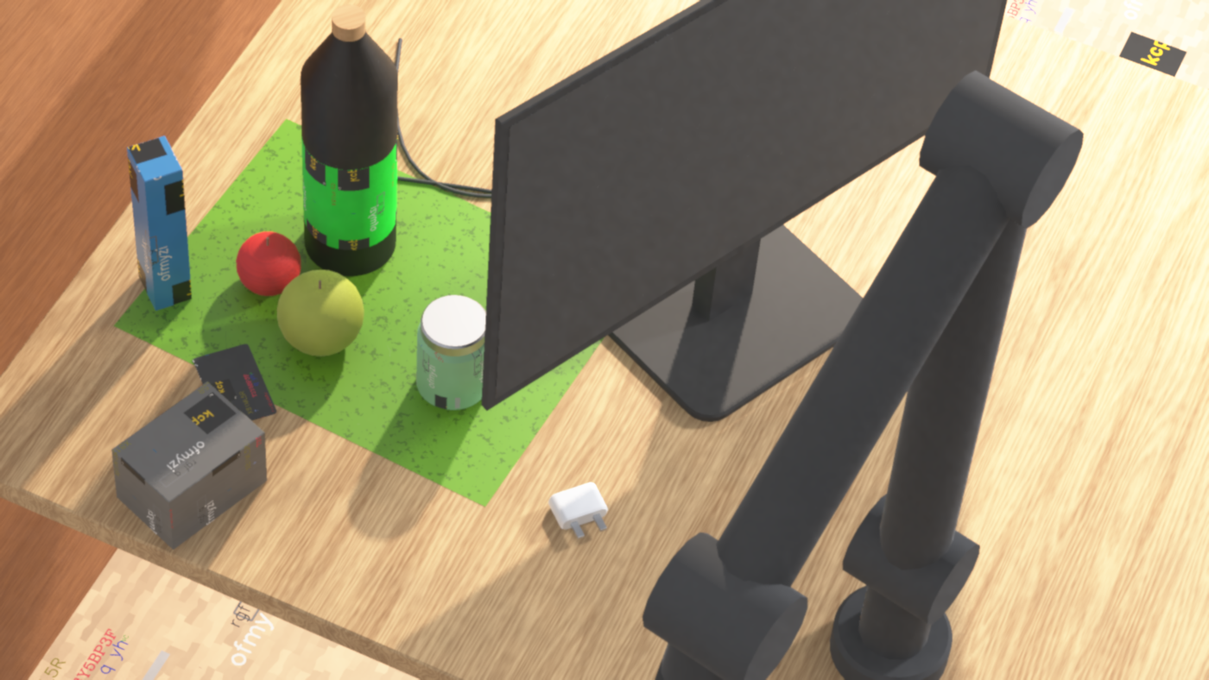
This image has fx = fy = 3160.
The box at <190, 465> to the monitor at <707, 187>, how far in centimetres?
They're about 52 centimetres apart.
Between the box at <190, 465> and point <107, 555>, what's closest to the camera?
I'd say the box at <190, 465>.
What depth does the camera see point <442, 204> at in centimetres?
Estimated at 306 centimetres.
Please report the distance between the lens and point <148, 278>. Give it in centimetres.
It's roughly 294 centimetres from the lens.
Given 400 centimetres, is the monitor at <707, 187> nearer the camera than that? Write 1 for yes and 0 for no.
1
The card at <237, 380> is how far from the camera in centimetres?
292 centimetres.
